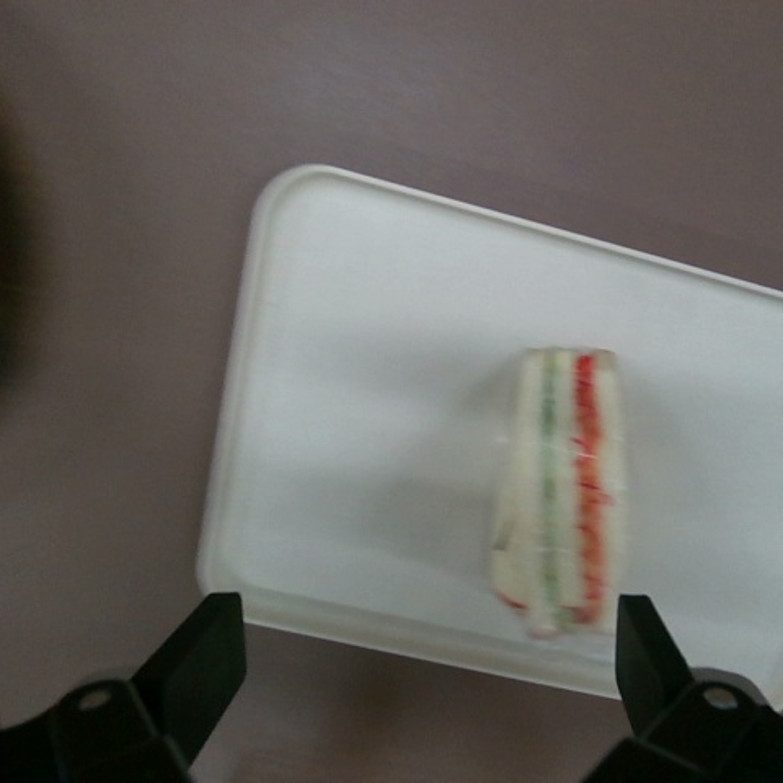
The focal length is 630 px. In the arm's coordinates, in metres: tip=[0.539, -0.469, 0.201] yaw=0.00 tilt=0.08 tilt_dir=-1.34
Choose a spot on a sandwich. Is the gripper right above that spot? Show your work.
Sandwich: at (563, 490)
Where the gripper would land: (451, 408)
Offset right in the image ~ 0.054 m
Offset up in the image ~ -0.025 m
Image right, in the arm's axes = (cos(yaw), sin(yaw)) = (cos(0.00), sin(0.00)) = (1.000, 0.000)
Image up, in the arm's axes = (-sin(yaw), cos(yaw)) = (0.000, 1.000)
Move = offset right * image right + offset up * image up = 0.054 * (1.000, 0.000) + (-0.025) * (0.000, 1.000) = (0.054, -0.025) m
New position = tip + move = (0.539, -0.469) + (0.054, -0.025) = (0.593, -0.494) m
Length of the move = sqrt(0.054**2 + (-0.025)**2) = 0.060 m
Lined up (within 0.02 m)? 0.060 >= 0.02, so no
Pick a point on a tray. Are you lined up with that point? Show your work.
Tray: at (364, 376)
Where the gripper would land: (451, 408)
Offset right in the image ~ -0.048 m
Offset up in the image ~ 0.019 m
Image right, in the arm's axes = (cos(yaw), sin(yaw)) = (cos(0.00), sin(0.00)) = (1.000, 0.000)
Image up, in the arm's axes = (-sin(yaw), cos(yaw)) = (0.000, 1.000)
Move = offset right * image right + offset up * image up = -0.048 * (1.000, 0.000) + 0.019 * (0.000, 1.000) = (-0.048, 0.019) m
New position = tip + move = (0.539, -0.469) + (-0.048, 0.019) = (0.491, -0.450) m
Length of the move = sqrt((-0.048)**2 + 0.019**2) = 0.052 m
Lined up (within 0.02 m)? 0.052 >= 0.02, so no
